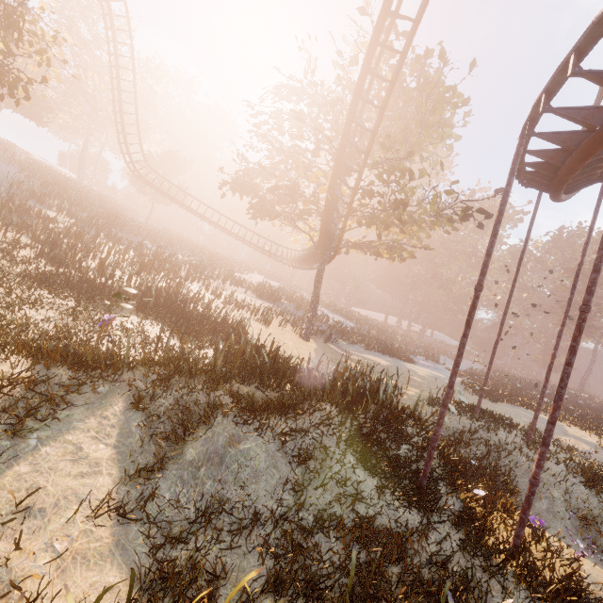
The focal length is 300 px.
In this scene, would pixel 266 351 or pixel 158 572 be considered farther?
pixel 266 351

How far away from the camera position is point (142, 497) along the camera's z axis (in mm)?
5375

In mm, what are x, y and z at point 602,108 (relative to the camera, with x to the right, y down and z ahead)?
(5710, -3655, 5719)

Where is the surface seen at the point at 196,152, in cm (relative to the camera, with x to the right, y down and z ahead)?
(-2293, -3260, 6581)

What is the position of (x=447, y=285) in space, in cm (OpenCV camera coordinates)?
(2607, -278, 5400)

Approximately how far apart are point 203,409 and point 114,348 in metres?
4.87

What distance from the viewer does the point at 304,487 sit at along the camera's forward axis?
20.8ft

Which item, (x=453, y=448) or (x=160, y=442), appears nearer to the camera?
(x=160, y=442)

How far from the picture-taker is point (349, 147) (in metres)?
15.7

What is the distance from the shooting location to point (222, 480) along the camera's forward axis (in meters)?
6.04

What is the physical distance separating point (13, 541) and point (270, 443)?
4.26 metres

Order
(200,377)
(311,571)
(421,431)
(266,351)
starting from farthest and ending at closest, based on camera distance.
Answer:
1. (266,351)
2. (421,431)
3. (200,377)
4. (311,571)

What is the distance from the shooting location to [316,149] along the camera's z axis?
618 inches

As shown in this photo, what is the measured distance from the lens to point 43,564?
12.8 ft

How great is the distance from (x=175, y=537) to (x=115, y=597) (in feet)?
3.51

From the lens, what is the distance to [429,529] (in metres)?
6.85

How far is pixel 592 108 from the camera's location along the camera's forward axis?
5770 millimetres

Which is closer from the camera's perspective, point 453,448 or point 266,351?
point 453,448

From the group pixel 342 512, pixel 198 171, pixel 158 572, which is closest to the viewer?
pixel 158 572

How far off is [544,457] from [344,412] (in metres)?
4.65

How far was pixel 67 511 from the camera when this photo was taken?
14.4 feet

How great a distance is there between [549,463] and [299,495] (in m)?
10.7

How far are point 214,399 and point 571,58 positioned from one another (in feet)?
31.5
